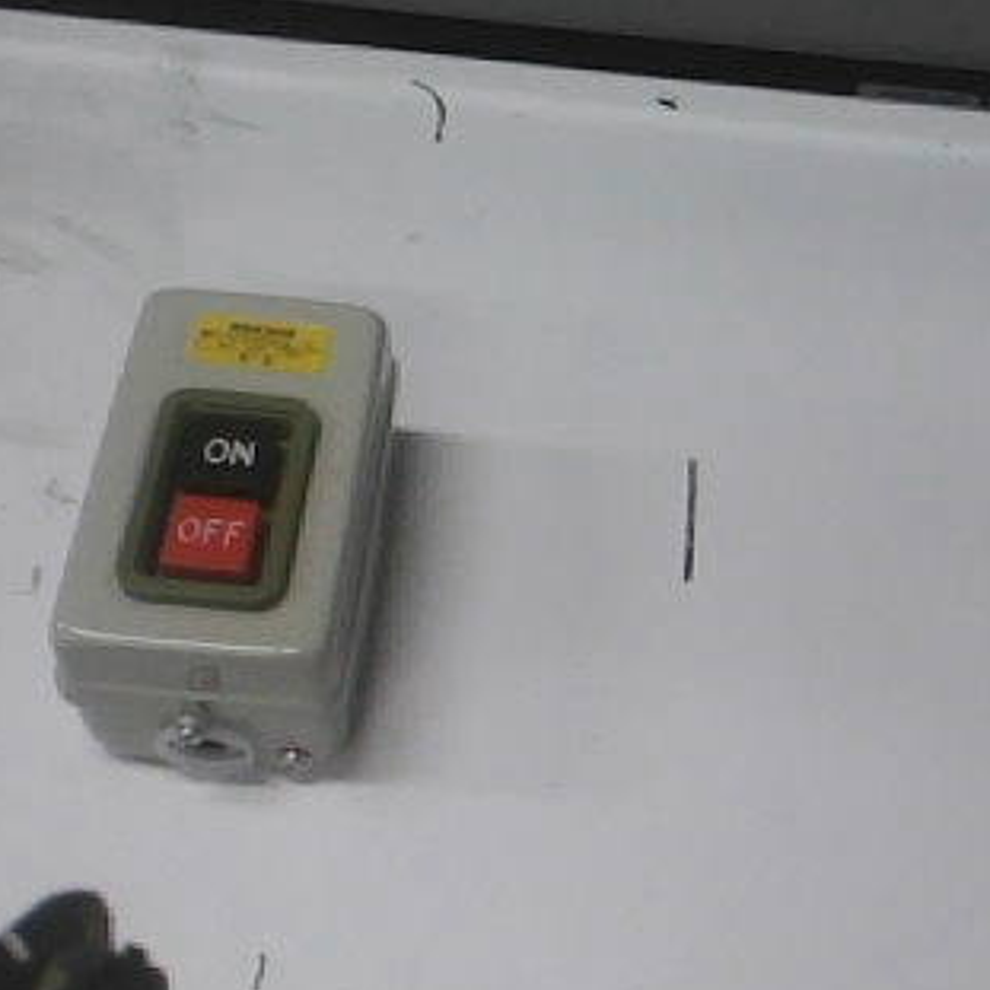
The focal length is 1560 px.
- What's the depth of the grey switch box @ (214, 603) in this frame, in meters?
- 0.307 meters.
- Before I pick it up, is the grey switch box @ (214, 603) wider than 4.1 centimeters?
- Yes.
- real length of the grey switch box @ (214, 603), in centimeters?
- 10.6 centimeters.
